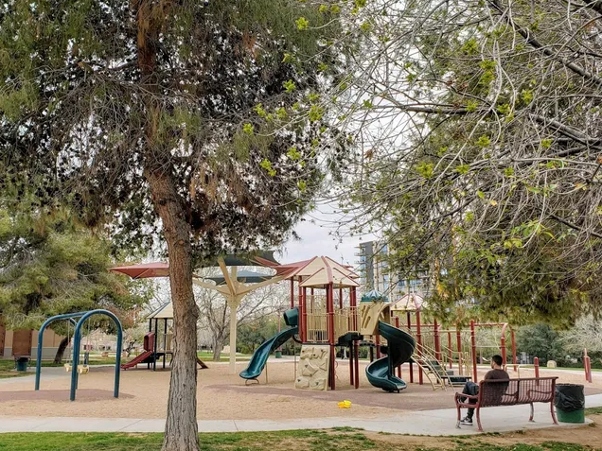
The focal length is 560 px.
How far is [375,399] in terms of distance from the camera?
48.1 ft

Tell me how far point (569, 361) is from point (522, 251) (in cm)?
3645

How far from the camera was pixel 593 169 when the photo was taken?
14.1 ft

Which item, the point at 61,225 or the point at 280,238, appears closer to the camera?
the point at 280,238

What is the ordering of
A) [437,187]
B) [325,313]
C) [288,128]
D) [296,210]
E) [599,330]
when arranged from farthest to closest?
1. [599,330]
2. [325,313]
3. [296,210]
4. [288,128]
5. [437,187]

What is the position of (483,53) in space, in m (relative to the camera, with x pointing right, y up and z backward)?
(1.33, 1.26, -4.20)

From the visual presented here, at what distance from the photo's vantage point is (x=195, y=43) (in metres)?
7.01

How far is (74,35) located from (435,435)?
777 cm

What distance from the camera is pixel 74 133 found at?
703 cm

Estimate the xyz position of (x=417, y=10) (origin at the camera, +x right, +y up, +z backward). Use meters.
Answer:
(0.87, 1.61, -4.26)

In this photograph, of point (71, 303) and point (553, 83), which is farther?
point (71, 303)

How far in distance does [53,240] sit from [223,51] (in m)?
17.0

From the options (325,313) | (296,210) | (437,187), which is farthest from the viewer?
(325,313)

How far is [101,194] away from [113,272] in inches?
703

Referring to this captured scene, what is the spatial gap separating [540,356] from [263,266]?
90.5 feet

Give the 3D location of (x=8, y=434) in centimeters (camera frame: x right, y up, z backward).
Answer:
(-449, -321, -839)

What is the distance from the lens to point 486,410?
12.2 meters

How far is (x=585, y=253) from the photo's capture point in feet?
24.6

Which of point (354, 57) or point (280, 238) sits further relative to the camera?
point (280, 238)

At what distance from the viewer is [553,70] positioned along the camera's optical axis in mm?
5364

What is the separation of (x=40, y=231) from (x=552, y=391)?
9064mm

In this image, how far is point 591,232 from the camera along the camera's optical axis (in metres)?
4.73

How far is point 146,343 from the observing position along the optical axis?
85.2ft
